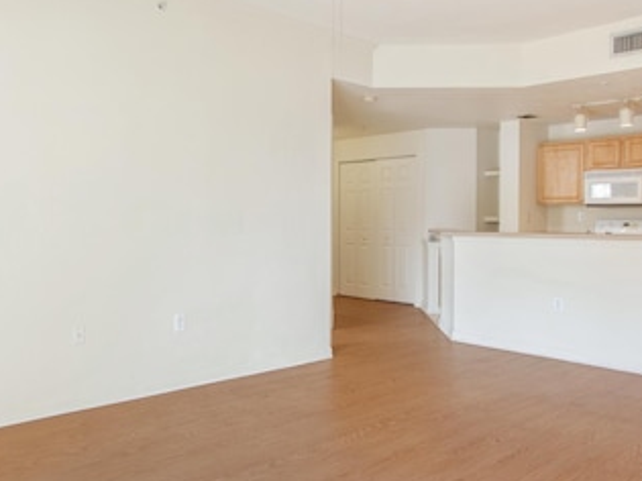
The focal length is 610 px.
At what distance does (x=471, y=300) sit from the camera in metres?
5.74

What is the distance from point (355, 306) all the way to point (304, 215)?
3.34 m

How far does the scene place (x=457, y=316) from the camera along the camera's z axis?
19.2 feet

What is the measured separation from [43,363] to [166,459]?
3.62 feet

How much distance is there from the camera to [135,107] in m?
3.91

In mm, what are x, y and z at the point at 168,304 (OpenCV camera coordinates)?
(-1039, 427, 4139)

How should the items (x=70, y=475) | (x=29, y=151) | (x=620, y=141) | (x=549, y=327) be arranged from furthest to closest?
1. (x=620, y=141)
2. (x=549, y=327)
3. (x=29, y=151)
4. (x=70, y=475)

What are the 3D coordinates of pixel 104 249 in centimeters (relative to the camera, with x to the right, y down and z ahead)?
(-136, 5, 381)

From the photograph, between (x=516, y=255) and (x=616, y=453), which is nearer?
(x=616, y=453)

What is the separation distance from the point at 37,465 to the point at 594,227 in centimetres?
619

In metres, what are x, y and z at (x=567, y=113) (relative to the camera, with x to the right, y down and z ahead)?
(2.67, -1.39, 6.59)

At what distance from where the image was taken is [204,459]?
3.03m

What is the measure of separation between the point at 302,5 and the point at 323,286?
222cm

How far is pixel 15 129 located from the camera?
342cm

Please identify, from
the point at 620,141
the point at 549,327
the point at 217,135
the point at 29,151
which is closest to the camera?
the point at 29,151

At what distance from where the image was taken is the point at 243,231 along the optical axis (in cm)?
453

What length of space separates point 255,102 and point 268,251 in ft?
3.72

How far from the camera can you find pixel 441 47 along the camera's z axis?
211 inches

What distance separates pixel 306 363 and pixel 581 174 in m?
4.02

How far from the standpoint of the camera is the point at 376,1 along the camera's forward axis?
427 cm

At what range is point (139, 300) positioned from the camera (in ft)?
13.1

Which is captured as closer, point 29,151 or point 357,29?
point 29,151

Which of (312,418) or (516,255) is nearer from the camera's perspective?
(312,418)
